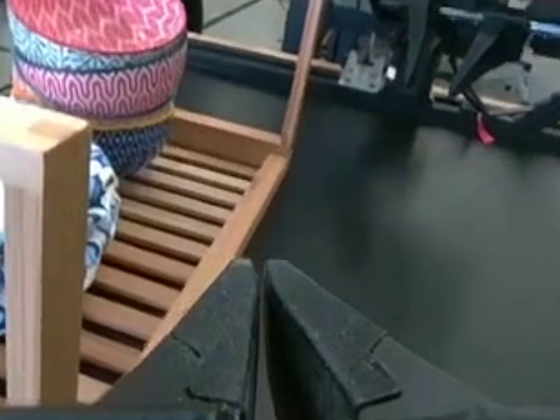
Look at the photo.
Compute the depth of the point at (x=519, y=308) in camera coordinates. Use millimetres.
396 mm
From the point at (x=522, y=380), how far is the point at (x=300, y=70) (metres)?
0.268 m
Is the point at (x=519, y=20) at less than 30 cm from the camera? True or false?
false
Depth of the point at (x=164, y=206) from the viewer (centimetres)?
42.6 cm
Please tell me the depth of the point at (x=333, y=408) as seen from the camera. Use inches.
2.7 in
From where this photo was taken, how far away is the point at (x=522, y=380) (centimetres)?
33.7 cm
